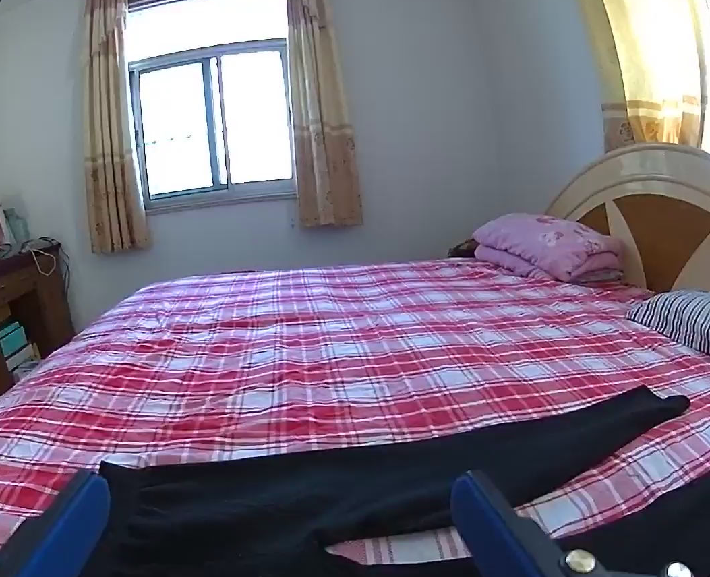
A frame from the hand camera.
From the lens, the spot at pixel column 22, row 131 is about 2.00 m away.
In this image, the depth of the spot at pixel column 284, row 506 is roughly 0.37 m.
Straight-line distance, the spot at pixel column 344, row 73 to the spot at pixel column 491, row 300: 1.85 m.
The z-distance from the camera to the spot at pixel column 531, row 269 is 1.44 m.
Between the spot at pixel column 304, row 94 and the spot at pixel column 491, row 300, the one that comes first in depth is the spot at pixel column 491, row 300.
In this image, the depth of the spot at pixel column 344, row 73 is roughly 2.33 m.
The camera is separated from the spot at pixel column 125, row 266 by 2.34 m.
